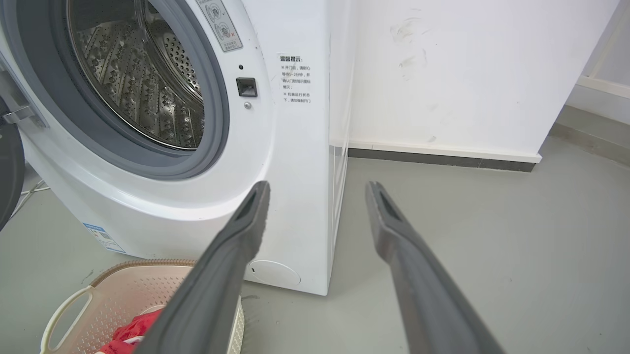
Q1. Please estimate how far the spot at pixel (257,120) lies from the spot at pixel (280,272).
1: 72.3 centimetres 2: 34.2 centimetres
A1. 2

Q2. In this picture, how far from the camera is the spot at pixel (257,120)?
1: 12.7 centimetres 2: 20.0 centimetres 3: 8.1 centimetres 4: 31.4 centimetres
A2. 4

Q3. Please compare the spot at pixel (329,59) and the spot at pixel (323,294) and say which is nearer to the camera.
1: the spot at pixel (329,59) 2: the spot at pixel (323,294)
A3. 1

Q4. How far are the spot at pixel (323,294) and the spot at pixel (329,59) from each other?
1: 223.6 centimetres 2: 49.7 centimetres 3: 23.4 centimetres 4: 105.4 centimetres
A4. 2

